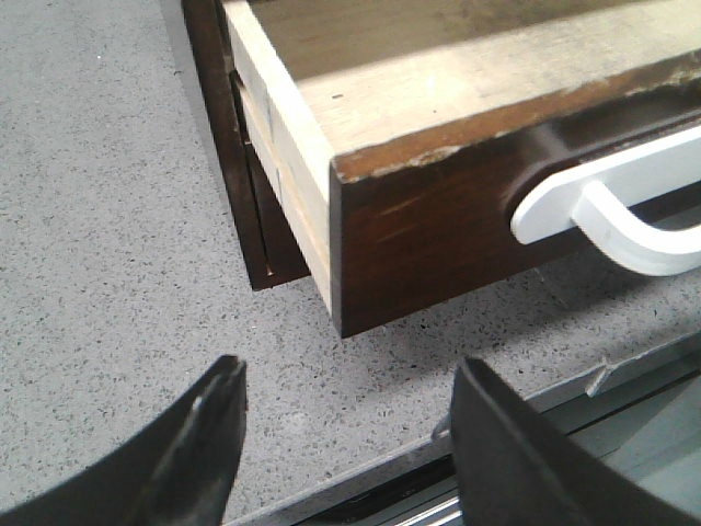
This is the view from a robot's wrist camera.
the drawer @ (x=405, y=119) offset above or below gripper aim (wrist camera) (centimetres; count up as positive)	3.5
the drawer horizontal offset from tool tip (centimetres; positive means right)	2.9
